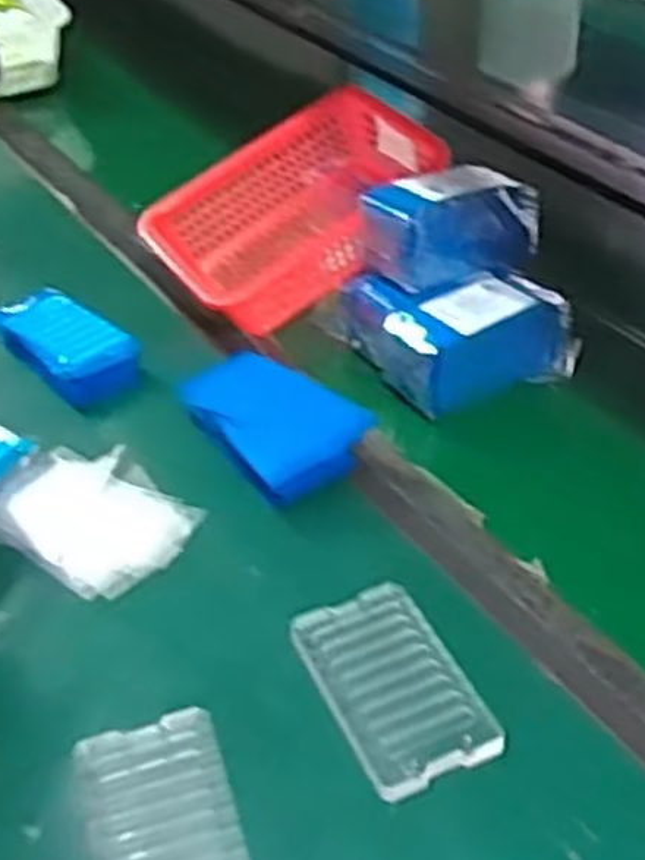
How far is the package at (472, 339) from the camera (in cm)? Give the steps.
Edge pixels: (347, 339), (575, 342)
Physical size ~ 17.1 cm
Size in pixels = sqrt((575 - 347)**2 + (342 - 339)**2) = 228 px
Focal length ~ 1090 px
Distance = focal length * physical size / size in pixels = 1090 * 17.1 / 228 = 81.8 cm
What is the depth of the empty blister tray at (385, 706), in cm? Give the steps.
Edge pixels: (348, 599), (447, 775)
Physical size ~ 10.6 cm
Size in pixels = sqrt((447 - 348)**2 + (775 - 599)**2) = 202 px
Distance = focal length * physical size / size in pixels = 1090 * 10.6 / 202 = 57.2 cm
